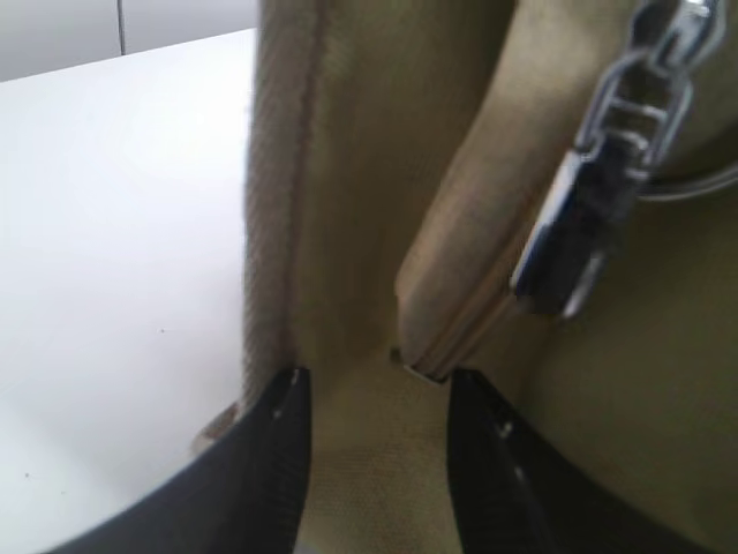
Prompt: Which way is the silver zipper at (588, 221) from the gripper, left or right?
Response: That's right.

